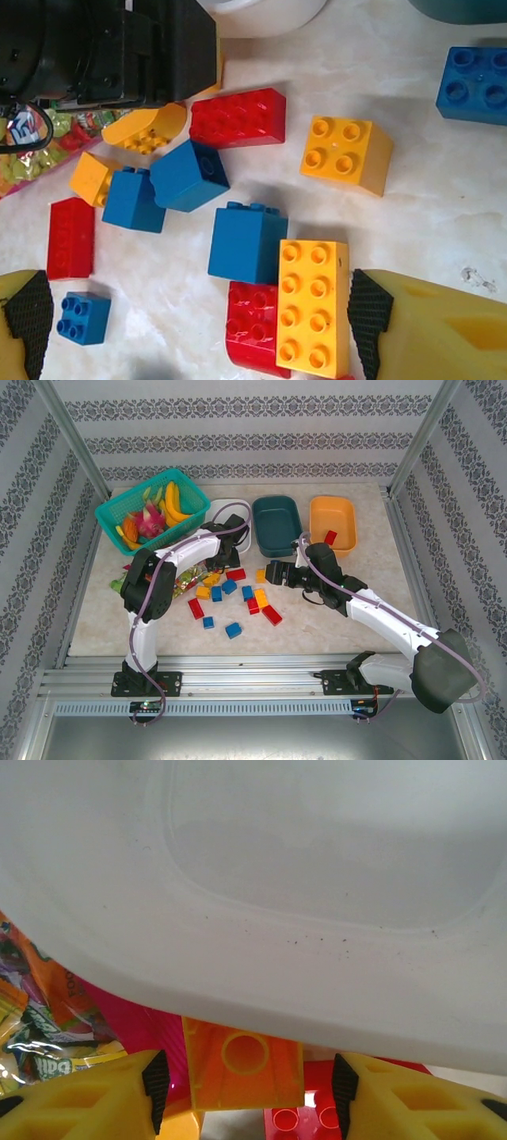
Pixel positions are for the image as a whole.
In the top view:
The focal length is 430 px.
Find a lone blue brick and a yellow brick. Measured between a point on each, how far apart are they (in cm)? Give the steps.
Lone blue brick: at (482, 82), depth ~ 19.6 cm
Yellow brick: at (314, 305), depth ~ 21.4 cm
Difference across the image ~ 13.2 cm
Depth difference = 21.4 - 19.6 = 1.8 cm
Distance = sqrt(difference across the image**2 + depth difference**2) = sqrt(13.2**2 + 1.8**2) = 13.3 cm
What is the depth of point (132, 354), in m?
0.299
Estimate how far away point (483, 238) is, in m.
0.195
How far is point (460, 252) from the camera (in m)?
0.199
